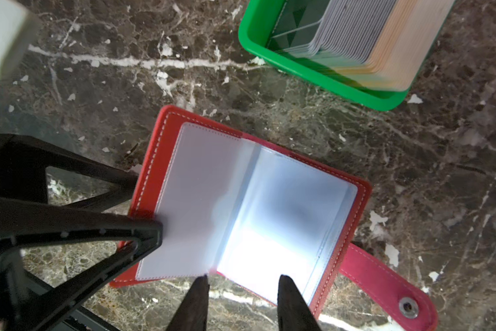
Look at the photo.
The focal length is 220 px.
gripper lateral delta to the green tray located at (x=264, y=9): right by 16mm
the green tray up/down from approach axis (gripper frame): up by 105mm
forward reach from the gripper tips to the green tray: 95mm
